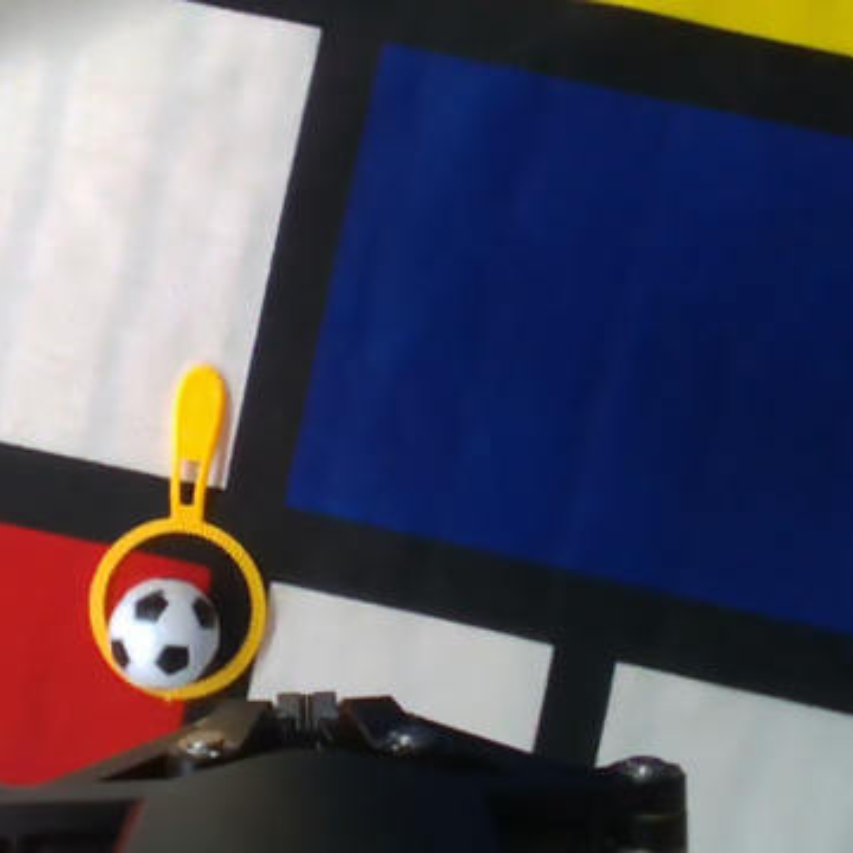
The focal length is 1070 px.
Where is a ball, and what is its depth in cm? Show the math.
Position in the image: (164, 624)
Opposite edges: (162, 579), (162, 688)
Apparent span = 688 − 579 = 109 px
Real span ≈ 3.4 cm
Distance = focal length × real span ÷ apparent span = 1070 × 3.4 ÷ 109 = 33.4 cm
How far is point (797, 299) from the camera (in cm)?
35.4
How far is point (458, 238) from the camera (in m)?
0.36
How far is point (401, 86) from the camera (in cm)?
35.8
